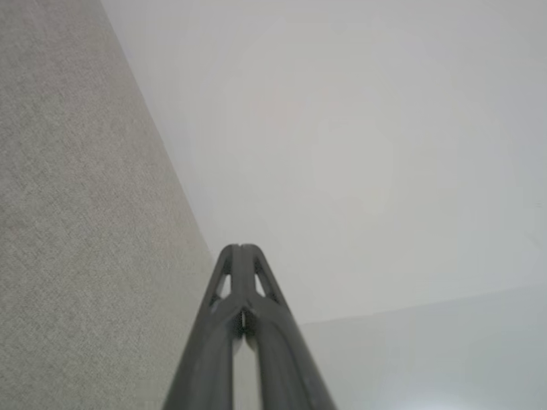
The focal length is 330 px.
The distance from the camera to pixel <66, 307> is 0.181 metres.
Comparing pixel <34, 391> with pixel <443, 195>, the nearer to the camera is pixel <34, 391>.
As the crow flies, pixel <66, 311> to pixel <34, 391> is 0.043 metres.
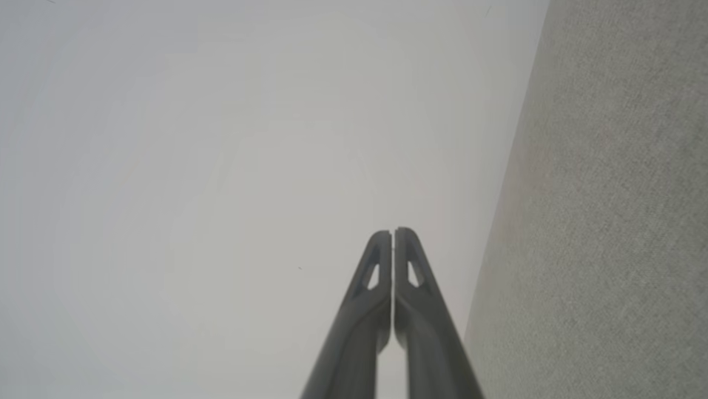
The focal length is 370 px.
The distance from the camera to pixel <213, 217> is 0.588 metres.
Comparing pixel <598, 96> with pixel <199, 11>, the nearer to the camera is pixel <598, 96>.
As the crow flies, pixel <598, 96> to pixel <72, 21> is 0.567 metres.
